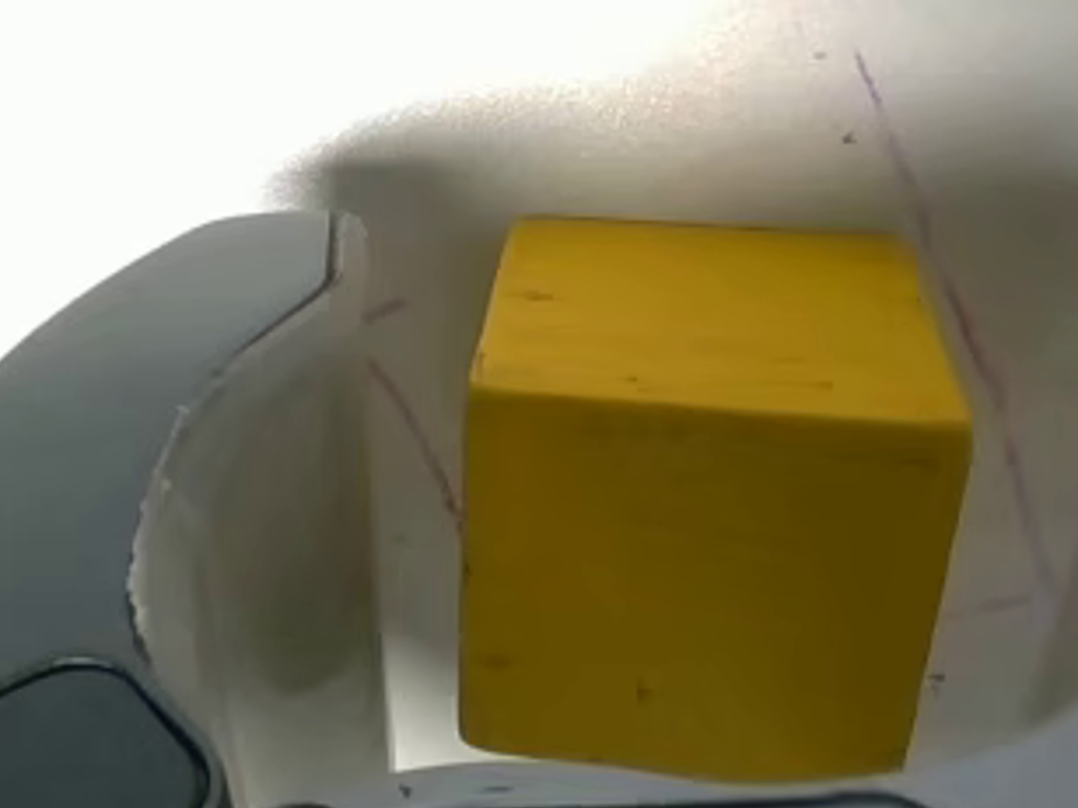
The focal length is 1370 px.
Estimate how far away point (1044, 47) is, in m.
0.129
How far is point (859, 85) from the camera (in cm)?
13.4
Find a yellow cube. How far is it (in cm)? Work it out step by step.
Position in the image: (719, 421)
Edge pixels: (467, 490), (956, 515)
Size in pixels = √((956 - 467)² + (515 - 490)²) = 490 px
Physical size ≈ 4.0 cm
Distance from the camera = focal length · physical size / size in pixels = 1370 · 4.0 / 490 = 11.2 cm
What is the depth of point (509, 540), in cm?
11.8
